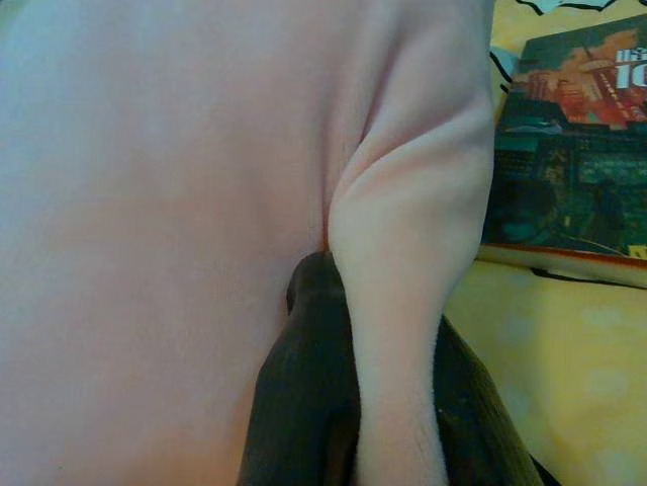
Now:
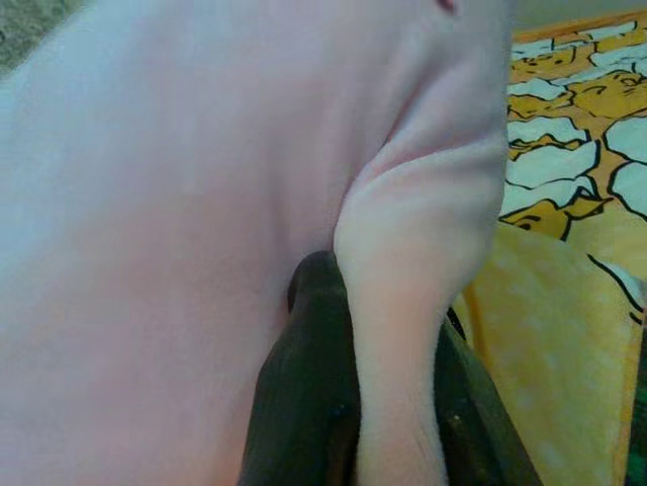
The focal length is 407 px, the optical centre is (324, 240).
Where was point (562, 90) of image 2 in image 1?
out of view
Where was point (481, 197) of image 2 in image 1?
moved
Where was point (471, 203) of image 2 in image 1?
moved
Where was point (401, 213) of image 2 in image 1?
moved
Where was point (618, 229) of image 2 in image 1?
[504, 20]
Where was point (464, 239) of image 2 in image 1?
moved
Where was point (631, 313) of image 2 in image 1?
[499, 82]
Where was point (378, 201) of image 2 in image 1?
moved
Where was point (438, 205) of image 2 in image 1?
moved
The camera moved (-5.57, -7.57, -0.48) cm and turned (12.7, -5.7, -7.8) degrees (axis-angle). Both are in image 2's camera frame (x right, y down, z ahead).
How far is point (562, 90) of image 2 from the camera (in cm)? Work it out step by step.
Match in image 1: out of view, so can't triangulate
Estimated depth ≈ 67.0 cm
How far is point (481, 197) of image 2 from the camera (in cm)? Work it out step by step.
Match in image 1: it moved, so can't triangulate
Estimated depth ≈ 9.5 cm
